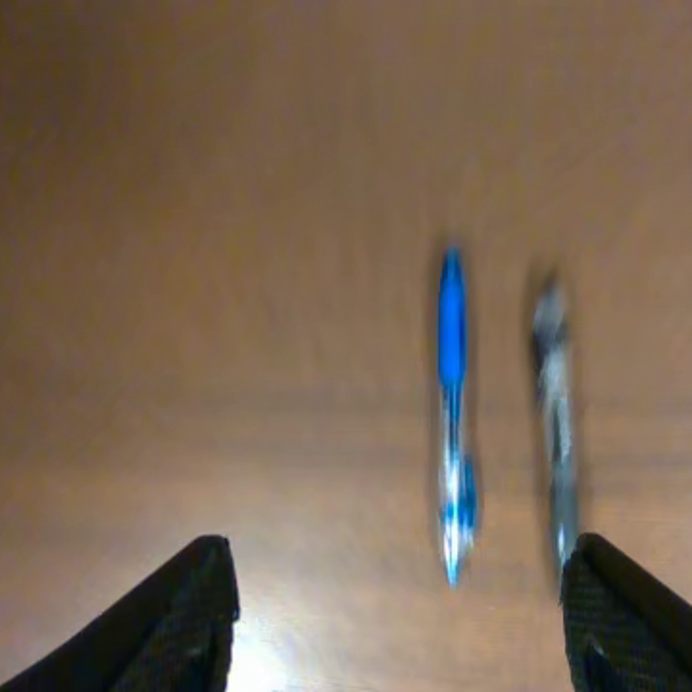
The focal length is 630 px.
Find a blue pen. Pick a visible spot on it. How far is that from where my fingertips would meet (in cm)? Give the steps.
Where the fingertips would meet: at (404, 568), depth ≈ 9.5 cm
Blue pen: at (458, 491), depth ≈ 27.2 cm
Forward = object depth - fingertip depth = 27.2 - 9.5 = 17.7 cm
Right of the fingertips ≈ 2.2 cm
Down from the fingertips ≈ 2.9 cm
Straight-line distance = √(forward² + right² + down²) = √(17.7² + 2.2² + 2.9²) = 18.1 cm
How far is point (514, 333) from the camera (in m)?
0.265
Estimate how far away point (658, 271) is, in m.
0.250
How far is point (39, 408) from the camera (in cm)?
32.4
